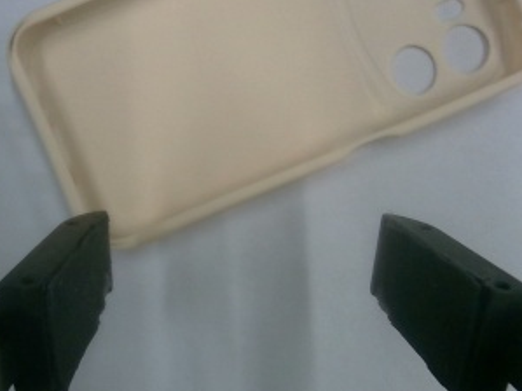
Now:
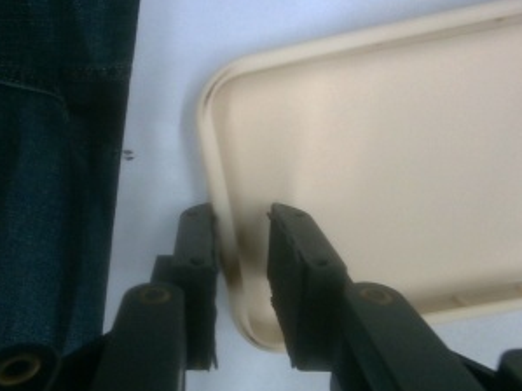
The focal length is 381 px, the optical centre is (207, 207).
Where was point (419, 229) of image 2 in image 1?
[225, 124]
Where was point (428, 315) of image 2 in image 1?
[256, 194]
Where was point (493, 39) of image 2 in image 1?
out of view
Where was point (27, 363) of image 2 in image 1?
on the gripper
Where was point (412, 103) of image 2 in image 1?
[184, 28]
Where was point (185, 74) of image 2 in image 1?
[7, 44]
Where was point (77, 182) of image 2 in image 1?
out of view
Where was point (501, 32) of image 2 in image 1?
out of view
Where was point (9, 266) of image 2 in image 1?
out of view
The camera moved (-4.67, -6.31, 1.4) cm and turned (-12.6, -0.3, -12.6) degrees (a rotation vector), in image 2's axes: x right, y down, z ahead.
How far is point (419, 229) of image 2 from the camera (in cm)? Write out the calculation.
Match in image 1: (225, 124)
Lens distortion: small
With the camera's turn undone = (225, 124) rotated by (12.6, 0.3, 12.6) degrees = (257, 38)
Shift in y = 38 - 229 = -191 px
Pixels from centre = 38 - 207 = -169 px
Depth = (focal length · move down - pixels from centre · move ahead) / shift = (381 · (-6.31) - (-169) · 1.4) / (-191) = (-2404.11 - (-236.6)) / (-191) = -2167.51 / (-191) = 11.3 cm
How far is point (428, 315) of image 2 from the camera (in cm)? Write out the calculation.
Match in image 1: (256, 194)
Lens distortion: small
With the camera's turn undone = (256, 194) rotated by (12.6, 0.3, 12.6) degrees = (271, 121)
Shift in y = 121 - 315 = -194 px
Pixels from centre = 121 - 207 = -86 px
Depth = (focal length · move down - pixels from centre · move ahead) / shift = (381 · (-6.31) - (-86) · 1.4) / (-194) = (-2404.11 - (-120.4)) / (-194) = -2283.71 / (-194) = 11.8 cm
